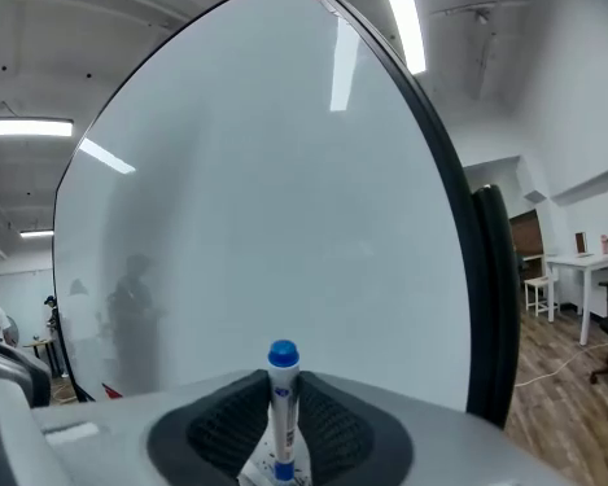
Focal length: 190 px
What's the camera depth reading for the marker at (281, 417)? Roughly is fine.
The estimated depth of the marker at (281, 417) from the camera is 4 inches.
What's the camera depth reading for the spot at pixel (157, 189)? Roughly is fine.
The estimated depth of the spot at pixel (157, 189) from the camera is 9 inches.
What's the camera depth reading for the spot at pixel (245, 263)? Roughly is fine.
The estimated depth of the spot at pixel (245, 263) from the camera is 7 inches.
What's the camera depth reading for the spot at pixel (262, 367)? Roughly is fine.
The estimated depth of the spot at pixel (262, 367) from the camera is 7 inches.
What's the camera depth reading for the spot at pixel (318, 141)? Roughly is fine.
The estimated depth of the spot at pixel (318, 141) from the camera is 7 inches.
What's the camera depth reading for the spot at pixel (374, 215)? Roughly is fine.
The estimated depth of the spot at pixel (374, 215) from the camera is 6 inches.
the depth at the spot at pixel (455, 213)? Roughly is fine.
Seen from the camera, the spot at pixel (455, 213) lies at a depth of 6 inches.
If I'm looking through this camera, how far away is the spot at pixel (306, 300)? Roughly is fine.
The distance between the lens and the spot at pixel (306, 300) is 7 inches.
